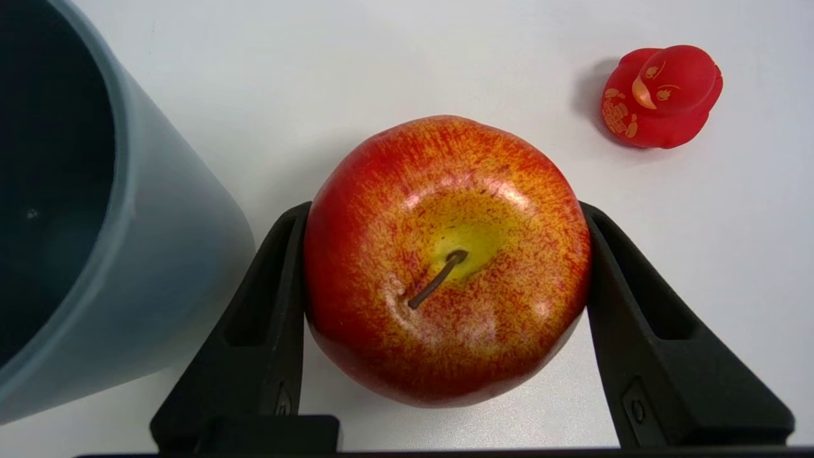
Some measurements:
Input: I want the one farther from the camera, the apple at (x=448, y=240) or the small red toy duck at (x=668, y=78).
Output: small red toy duck
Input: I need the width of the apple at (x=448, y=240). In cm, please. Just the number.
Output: 6.7
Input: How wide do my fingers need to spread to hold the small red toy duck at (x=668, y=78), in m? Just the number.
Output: 0.043
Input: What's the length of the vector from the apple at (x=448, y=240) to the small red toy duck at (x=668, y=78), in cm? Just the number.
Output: 13.0
